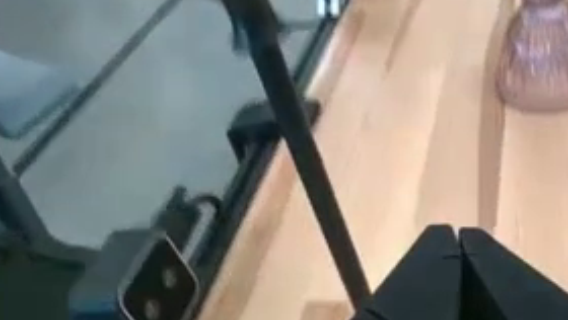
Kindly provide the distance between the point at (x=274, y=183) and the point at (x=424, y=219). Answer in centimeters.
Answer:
10.1 centimeters
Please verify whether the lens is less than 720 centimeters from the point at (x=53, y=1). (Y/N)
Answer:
Y
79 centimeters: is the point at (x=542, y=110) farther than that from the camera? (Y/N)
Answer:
N
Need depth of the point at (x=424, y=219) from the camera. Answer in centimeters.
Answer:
33.6 centimeters
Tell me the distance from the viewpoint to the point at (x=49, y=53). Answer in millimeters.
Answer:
3010 millimeters
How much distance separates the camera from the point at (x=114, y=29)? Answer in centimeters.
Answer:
305.3 centimeters
